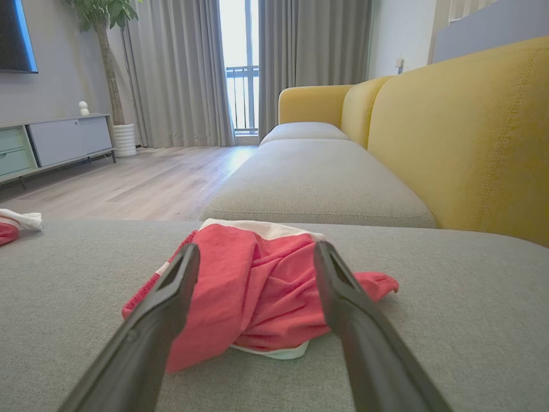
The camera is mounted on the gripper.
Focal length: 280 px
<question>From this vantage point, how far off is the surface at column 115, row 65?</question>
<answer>3264 mm.</answer>
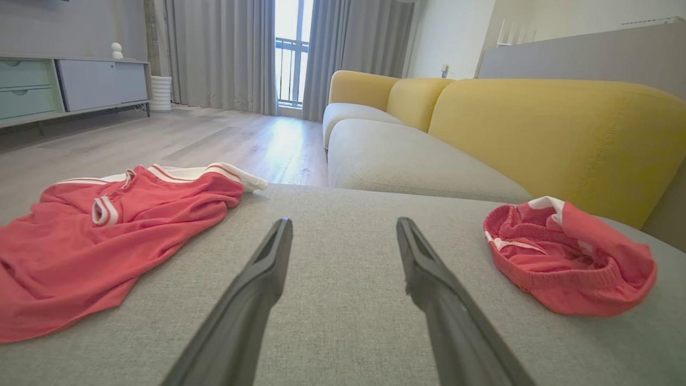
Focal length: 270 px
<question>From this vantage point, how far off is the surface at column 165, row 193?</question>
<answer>312 mm.</answer>
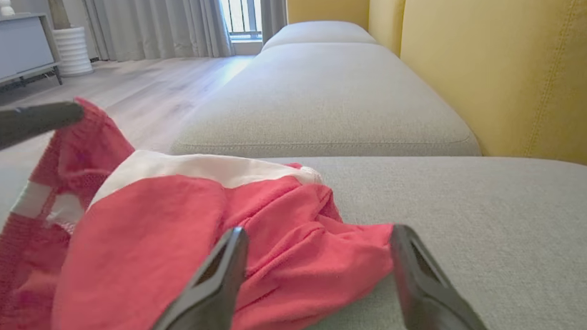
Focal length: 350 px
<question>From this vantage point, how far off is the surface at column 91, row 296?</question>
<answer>140 mm.</answer>
